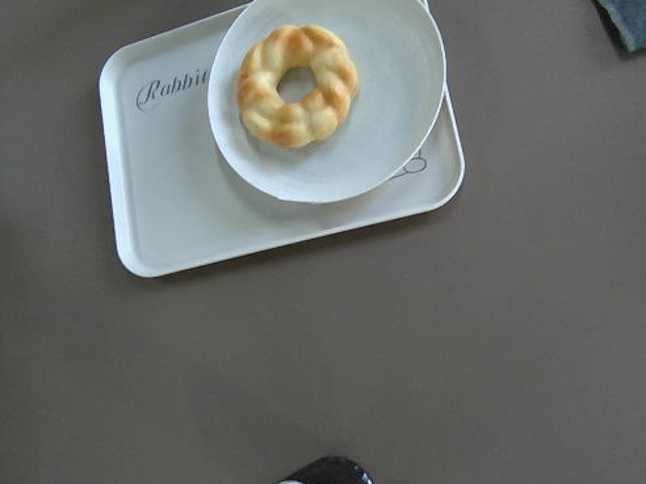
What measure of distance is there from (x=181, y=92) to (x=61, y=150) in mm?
135

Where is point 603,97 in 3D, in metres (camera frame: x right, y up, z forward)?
(0.210, 0.109, 0.450)

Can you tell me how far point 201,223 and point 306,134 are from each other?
125mm

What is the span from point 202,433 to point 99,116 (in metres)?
0.313

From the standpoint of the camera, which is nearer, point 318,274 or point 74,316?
point 318,274

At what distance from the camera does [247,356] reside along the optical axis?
0.503 metres

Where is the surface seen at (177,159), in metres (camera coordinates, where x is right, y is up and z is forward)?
(-0.129, 0.074, 0.556)

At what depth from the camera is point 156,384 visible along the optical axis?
0.524 metres

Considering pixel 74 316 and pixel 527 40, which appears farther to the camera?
pixel 74 316

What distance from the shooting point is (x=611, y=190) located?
1.431 ft

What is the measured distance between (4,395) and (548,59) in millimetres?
557

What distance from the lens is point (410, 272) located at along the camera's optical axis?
1.551 ft

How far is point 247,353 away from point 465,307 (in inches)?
7.19

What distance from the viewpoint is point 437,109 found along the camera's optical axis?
45.8 cm

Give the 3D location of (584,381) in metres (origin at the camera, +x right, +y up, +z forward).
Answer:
(0.186, -0.099, 0.419)

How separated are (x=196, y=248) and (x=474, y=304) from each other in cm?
24.2

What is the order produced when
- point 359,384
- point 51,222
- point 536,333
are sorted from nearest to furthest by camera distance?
point 536,333
point 359,384
point 51,222

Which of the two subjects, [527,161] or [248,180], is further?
[248,180]

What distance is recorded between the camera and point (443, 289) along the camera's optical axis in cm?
46.2

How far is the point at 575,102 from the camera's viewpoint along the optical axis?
455 mm

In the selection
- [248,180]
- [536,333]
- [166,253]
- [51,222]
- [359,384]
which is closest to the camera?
[536,333]

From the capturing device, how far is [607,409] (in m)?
0.411

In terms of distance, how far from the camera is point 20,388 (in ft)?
1.861
